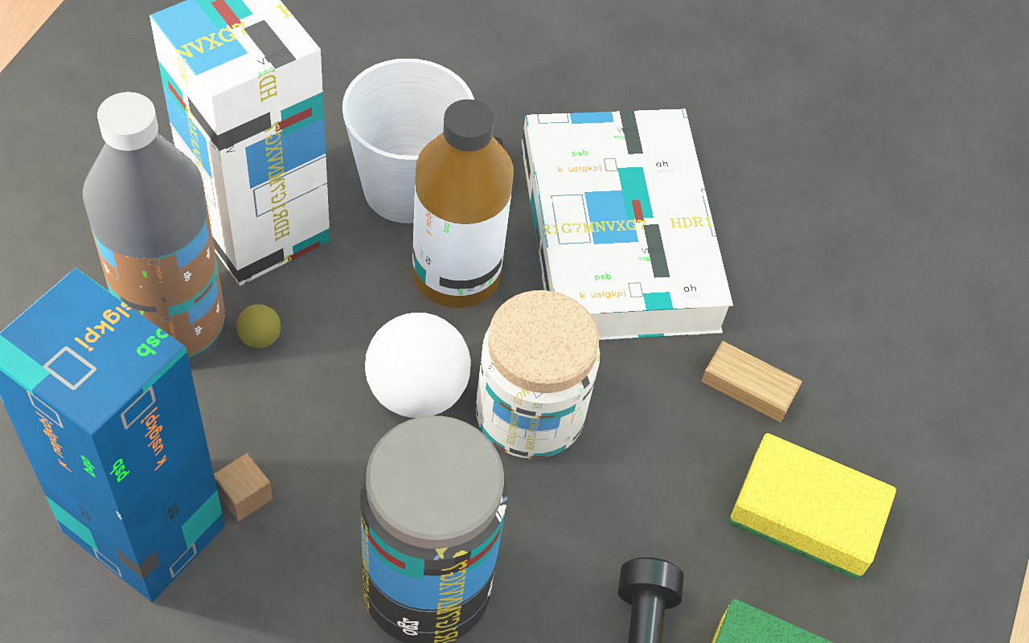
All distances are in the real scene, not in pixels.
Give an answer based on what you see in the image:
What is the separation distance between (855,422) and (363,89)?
399 millimetres

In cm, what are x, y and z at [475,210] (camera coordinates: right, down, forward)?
(-2.4, -6.9, 86.3)

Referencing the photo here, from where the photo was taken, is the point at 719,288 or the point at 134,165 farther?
the point at 719,288

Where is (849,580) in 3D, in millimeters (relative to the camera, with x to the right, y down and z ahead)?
(207, 161, 868)

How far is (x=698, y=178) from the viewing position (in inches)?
38.90

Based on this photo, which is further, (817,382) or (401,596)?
(817,382)

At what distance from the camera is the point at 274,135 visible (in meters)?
0.85

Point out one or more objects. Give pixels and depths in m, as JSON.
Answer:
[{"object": "sponge", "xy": [813, 506], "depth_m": 0.860}, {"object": "box", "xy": [112, 431], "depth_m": 0.664}]

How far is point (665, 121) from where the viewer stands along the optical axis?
1.01 meters

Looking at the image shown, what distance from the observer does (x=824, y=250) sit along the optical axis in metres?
1.01

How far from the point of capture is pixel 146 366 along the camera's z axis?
0.67 m

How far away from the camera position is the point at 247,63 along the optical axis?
0.80 metres

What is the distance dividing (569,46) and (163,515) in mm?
516

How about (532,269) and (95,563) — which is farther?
(532,269)

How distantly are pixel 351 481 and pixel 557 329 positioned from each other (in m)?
0.17

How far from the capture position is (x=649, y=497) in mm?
888

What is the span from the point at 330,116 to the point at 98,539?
380 millimetres

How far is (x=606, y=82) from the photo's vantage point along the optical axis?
1077 mm
